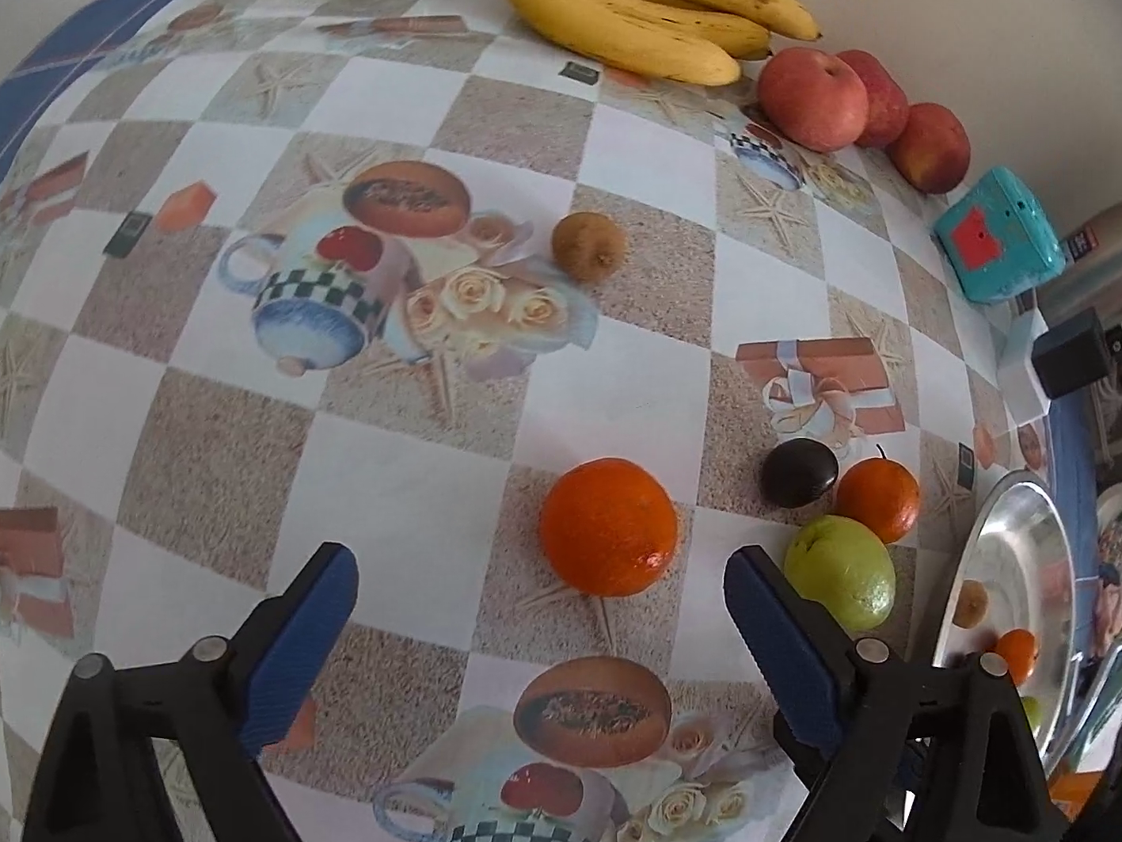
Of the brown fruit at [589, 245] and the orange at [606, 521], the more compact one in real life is the brown fruit.
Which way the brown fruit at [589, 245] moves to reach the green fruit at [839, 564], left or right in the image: right.
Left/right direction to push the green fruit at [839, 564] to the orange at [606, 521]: left.
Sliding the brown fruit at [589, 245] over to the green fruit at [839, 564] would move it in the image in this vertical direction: down.
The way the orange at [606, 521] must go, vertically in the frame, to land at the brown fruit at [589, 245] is up.
